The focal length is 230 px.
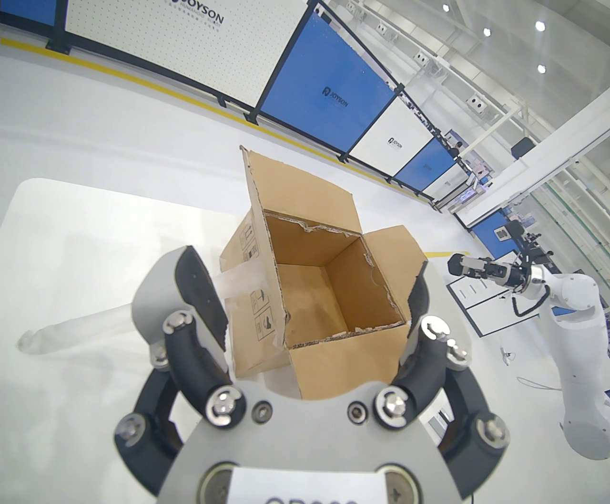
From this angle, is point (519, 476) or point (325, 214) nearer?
point (325, 214)

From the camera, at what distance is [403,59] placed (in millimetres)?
4467

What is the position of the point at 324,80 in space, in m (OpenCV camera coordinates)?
(0.150, -1.675, 2.159)

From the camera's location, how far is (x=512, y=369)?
9.182 ft

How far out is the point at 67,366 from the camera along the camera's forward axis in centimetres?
26.2

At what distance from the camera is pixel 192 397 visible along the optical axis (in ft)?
0.222

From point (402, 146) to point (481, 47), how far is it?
3.685 metres

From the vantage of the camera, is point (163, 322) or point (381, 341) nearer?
point (163, 322)

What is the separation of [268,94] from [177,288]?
2.554 m

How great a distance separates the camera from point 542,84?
3727mm

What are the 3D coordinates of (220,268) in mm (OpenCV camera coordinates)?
(-183, 34, 471)

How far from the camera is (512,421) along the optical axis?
2164 mm

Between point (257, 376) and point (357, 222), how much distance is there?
410 mm

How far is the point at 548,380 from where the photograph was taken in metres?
3.293

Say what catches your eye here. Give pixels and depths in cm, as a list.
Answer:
- box (306, 280): 58.5 cm

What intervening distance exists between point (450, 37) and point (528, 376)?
652.9 cm

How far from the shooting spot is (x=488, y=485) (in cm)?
149.7

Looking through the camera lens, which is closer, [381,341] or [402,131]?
[381,341]
